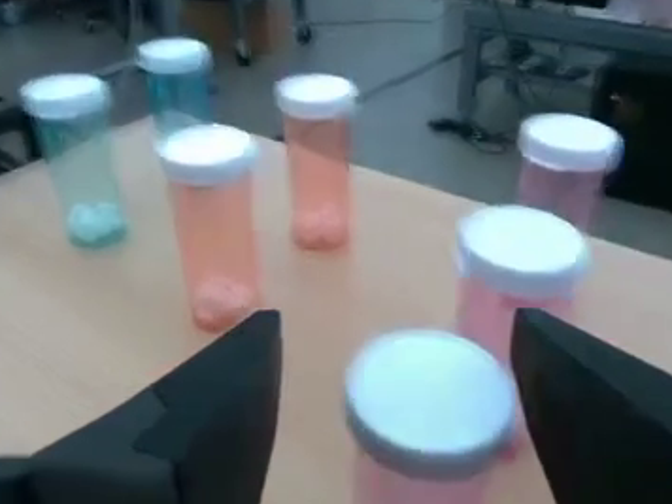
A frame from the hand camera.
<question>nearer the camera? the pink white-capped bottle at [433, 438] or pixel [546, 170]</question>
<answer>the pink white-capped bottle at [433, 438]</answer>
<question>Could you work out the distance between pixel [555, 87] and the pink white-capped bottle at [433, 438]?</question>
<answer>292.5 centimeters</answer>
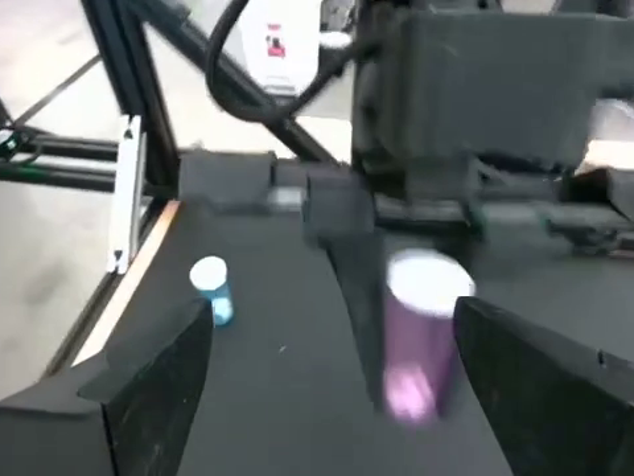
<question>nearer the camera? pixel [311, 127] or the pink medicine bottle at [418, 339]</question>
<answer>the pink medicine bottle at [418, 339]</answer>
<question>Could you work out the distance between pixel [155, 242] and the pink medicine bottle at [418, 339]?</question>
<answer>34.8 centimeters</answer>
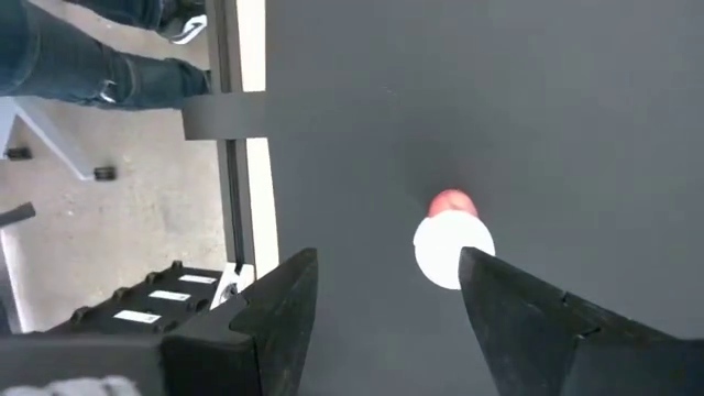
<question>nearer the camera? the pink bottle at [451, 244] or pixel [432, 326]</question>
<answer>the pink bottle at [451, 244]</answer>
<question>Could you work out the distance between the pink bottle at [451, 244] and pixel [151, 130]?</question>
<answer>123.1 centimeters</answer>
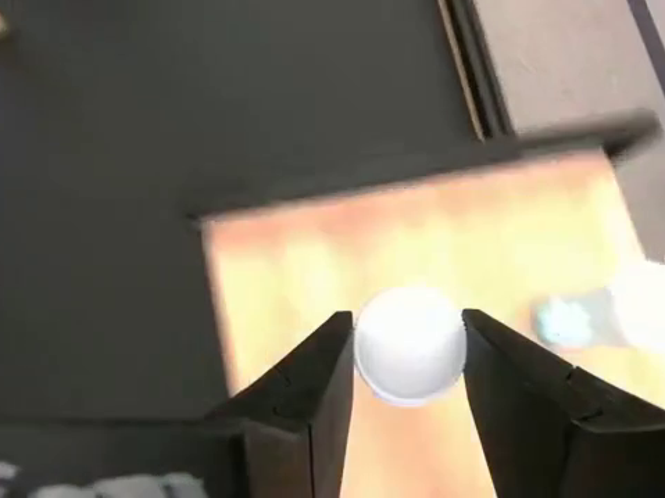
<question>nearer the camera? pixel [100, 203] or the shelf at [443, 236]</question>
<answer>the shelf at [443, 236]</answer>
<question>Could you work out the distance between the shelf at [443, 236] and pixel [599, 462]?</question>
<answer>15.5 centimeters</answer>
